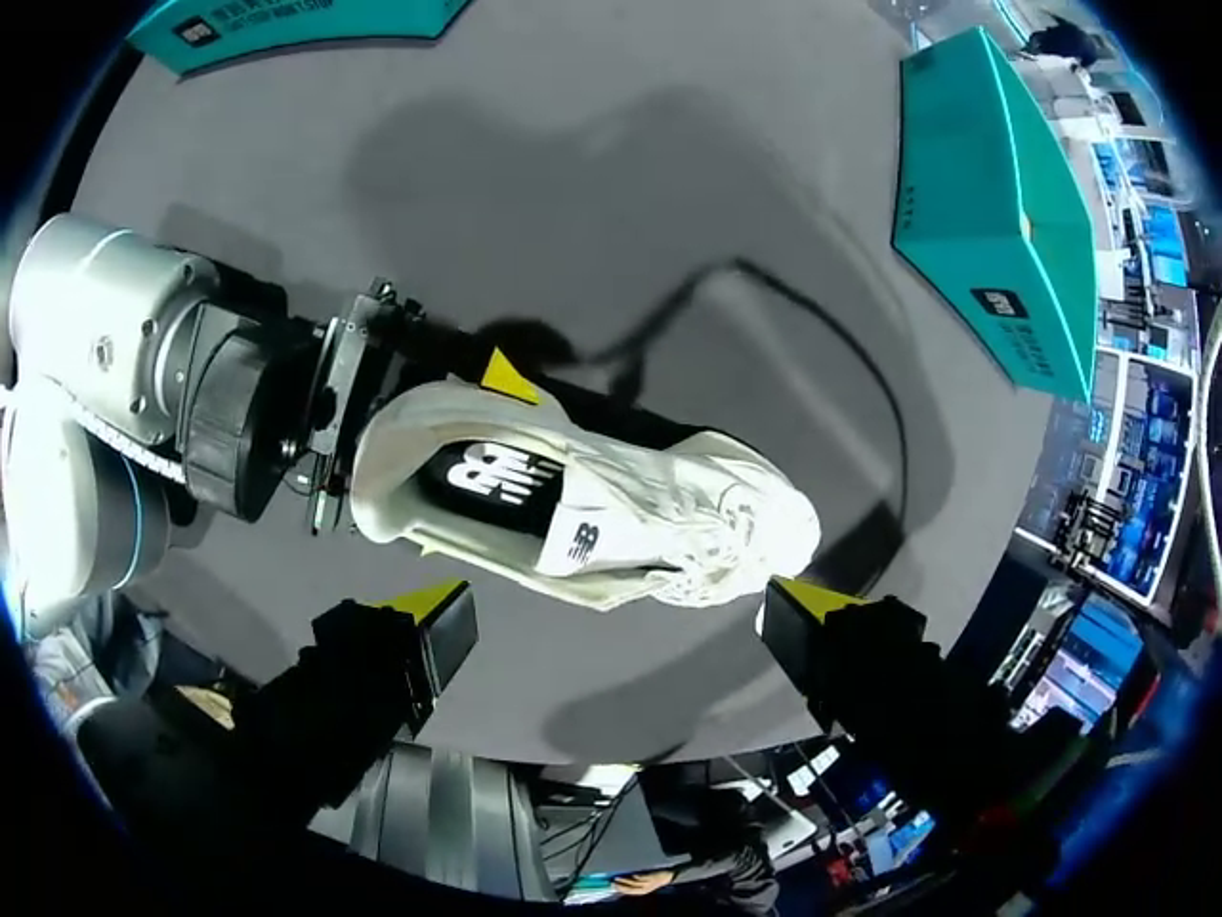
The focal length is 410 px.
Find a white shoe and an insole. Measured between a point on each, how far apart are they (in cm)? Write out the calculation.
White shoe: pixel (690, 524), depth ≈ 18.6 cm
Insole: pixel (489, 482), depth ≈ 21.0 cm
Offset in the image plane ≈ 10.5 cm
Depth offset = 21.0 - 18.6 = 2.4 cm
Distance = sqrt(offset in the image plane^2 + depth offset^2) = sqrt(10.5^2 + 2.4^2) = 10.8 cm
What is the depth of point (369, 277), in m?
0.203
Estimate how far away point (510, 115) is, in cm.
19.4
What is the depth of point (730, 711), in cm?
37.2
